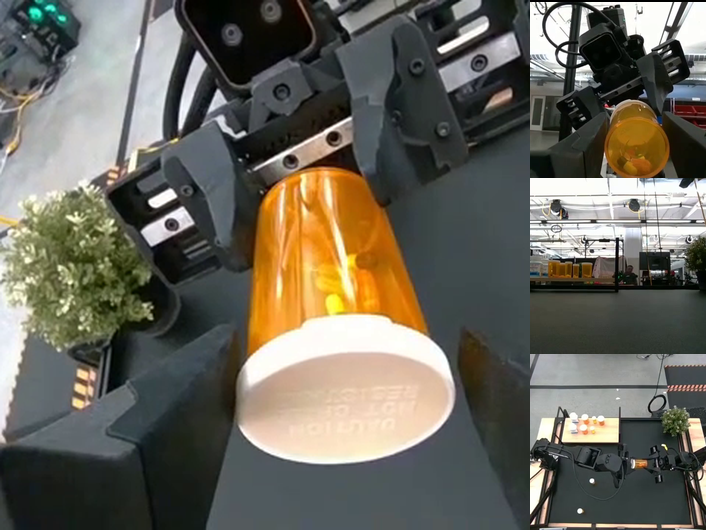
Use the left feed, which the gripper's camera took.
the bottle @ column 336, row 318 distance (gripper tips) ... 0.023 m
